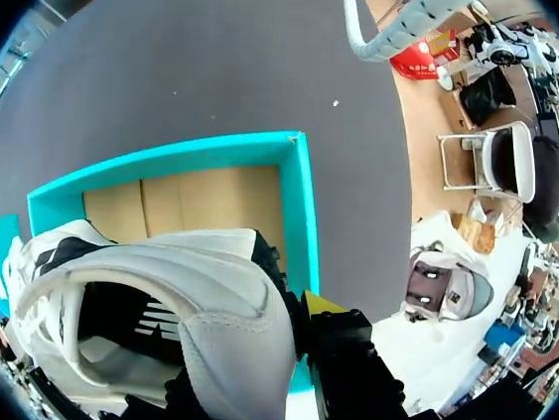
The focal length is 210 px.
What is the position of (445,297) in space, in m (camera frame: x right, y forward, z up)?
(0.792, 0.708, -0.420)

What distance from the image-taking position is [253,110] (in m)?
0.282

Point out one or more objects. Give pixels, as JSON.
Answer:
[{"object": "white-and-black shoe", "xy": [169, 286]}]

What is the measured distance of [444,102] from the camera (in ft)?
3.627

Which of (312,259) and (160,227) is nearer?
(312,259)

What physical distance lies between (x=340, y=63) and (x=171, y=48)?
0.972 ft

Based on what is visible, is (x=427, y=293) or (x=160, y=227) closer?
(x=160, y=227)

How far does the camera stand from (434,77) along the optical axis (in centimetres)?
89.5

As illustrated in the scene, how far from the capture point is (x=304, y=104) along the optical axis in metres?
0.289

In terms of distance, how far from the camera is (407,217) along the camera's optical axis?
33.5 centimetres

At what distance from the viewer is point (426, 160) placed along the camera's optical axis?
3.712ft

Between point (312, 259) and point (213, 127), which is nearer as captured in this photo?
point (312, 259)

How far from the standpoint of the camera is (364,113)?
0.989ft

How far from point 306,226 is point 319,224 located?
152 mm

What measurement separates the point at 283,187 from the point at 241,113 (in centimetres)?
12.7

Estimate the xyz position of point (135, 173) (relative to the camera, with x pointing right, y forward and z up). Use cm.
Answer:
(-16.9, 20.2, 4.3)

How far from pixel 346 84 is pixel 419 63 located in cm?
124.3

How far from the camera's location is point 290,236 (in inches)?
9.85
